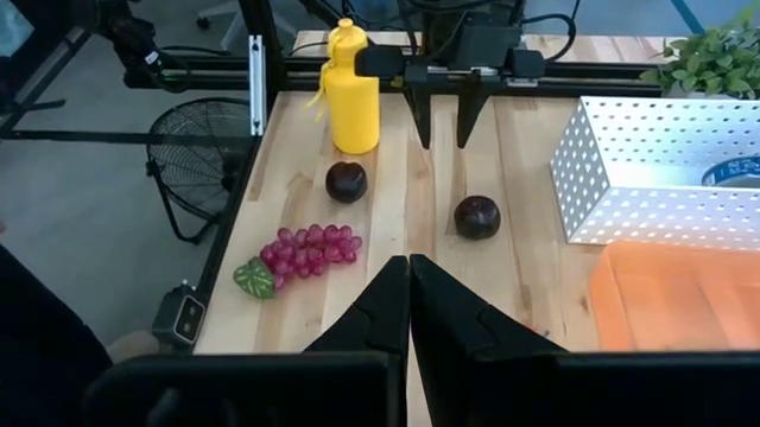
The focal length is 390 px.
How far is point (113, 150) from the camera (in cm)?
179.3
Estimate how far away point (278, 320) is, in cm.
45.0
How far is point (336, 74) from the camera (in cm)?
48.7
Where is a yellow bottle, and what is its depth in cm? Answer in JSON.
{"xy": [354, 88], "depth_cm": 49.2}
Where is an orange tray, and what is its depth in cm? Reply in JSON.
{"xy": [677, 295], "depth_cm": 45.3}
